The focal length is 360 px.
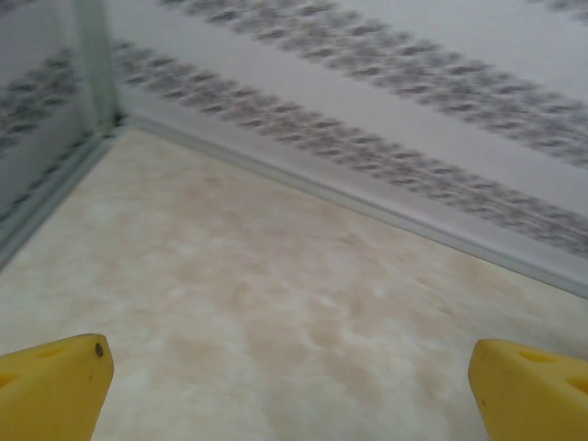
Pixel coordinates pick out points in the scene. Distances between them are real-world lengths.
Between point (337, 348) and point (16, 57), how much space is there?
47.7cm

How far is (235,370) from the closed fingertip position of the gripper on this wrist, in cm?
30.8

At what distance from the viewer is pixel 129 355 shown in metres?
0.358

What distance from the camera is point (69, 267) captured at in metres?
0.393

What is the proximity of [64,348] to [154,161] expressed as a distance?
1.514 ft

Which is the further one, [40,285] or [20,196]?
[20,196]

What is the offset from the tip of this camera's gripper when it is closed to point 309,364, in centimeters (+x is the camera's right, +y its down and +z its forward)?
(2.3, 12.0, 30.2)

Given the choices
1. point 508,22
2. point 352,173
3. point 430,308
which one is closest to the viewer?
point 508,22

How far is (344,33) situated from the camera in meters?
0.403

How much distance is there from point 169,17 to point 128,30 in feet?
0.223

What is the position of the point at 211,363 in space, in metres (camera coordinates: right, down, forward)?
(-0.079, 0.144, 0.372)

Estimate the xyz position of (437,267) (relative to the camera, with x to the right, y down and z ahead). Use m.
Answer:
(0.216, 0.064, 0.519)

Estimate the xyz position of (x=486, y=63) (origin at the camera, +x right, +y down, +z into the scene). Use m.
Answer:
(0.215, -0.173, 0.388)

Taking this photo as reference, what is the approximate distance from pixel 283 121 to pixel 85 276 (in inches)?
12.45

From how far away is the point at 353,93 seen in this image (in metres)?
0.452

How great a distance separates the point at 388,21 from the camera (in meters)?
0.382

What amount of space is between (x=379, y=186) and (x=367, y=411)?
312mm

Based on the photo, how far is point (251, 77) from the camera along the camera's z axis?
471 millimetres

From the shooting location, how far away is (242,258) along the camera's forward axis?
0.451m

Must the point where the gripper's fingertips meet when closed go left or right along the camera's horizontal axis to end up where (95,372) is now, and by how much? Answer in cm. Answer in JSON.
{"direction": "left", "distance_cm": 4.8}

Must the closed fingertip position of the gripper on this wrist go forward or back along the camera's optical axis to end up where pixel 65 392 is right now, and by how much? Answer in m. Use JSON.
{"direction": "back", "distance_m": 0.017}

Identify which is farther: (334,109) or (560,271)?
(560,271)

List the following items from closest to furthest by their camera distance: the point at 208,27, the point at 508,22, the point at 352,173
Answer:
the point at 508,22, the point at 208,27, the point at 352,173

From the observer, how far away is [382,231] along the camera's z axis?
1.754 ft

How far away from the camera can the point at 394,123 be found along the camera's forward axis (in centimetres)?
46.9

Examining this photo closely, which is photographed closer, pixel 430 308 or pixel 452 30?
pixel 452 30

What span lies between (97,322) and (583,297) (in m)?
0.689
